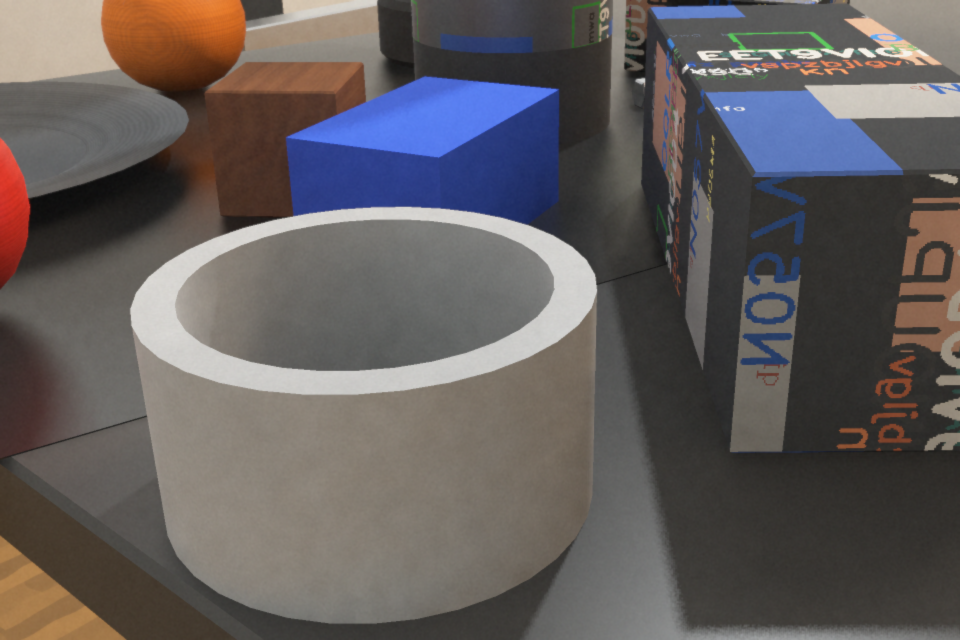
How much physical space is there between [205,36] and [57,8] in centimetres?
321.0

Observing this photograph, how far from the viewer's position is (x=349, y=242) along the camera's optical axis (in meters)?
0.266

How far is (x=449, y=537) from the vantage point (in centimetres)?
20.4

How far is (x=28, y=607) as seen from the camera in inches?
50.59

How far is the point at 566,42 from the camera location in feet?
1.524

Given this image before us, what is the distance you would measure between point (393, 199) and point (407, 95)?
0.069 m

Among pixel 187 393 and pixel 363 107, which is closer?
pixel 187 393

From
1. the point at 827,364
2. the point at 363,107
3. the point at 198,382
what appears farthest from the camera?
the point at 363,107

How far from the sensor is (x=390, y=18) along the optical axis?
2.019ft

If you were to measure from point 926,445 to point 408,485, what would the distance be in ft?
0.415

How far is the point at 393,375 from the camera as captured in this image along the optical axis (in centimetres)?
19.4

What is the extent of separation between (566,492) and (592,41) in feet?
0.967

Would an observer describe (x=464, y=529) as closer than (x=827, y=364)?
Yes

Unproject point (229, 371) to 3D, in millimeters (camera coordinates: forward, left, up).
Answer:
(196, 43, -9)

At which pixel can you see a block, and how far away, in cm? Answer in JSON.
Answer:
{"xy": [434, 151], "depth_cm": 33.4}

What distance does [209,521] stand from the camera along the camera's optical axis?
0.688ft

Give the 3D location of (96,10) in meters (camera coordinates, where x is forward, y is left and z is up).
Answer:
(3.452, 1.168, 0.943)

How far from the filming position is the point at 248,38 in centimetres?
227.8
